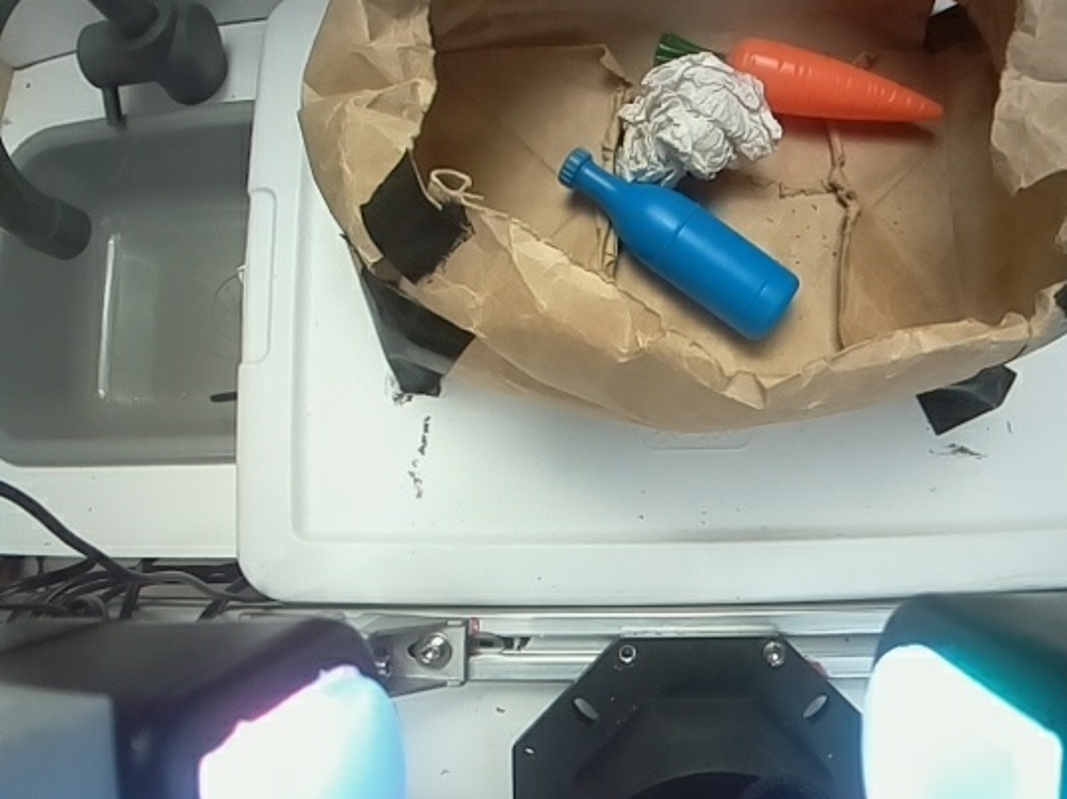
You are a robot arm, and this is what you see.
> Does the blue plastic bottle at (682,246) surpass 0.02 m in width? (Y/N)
Y
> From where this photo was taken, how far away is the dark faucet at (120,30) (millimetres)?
292 mm
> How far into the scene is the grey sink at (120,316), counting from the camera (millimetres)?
327 mm
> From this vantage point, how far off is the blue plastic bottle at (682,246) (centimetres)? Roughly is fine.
27 cm
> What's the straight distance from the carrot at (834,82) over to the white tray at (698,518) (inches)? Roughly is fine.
8 in
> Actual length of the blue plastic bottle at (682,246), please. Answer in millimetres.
113 mm
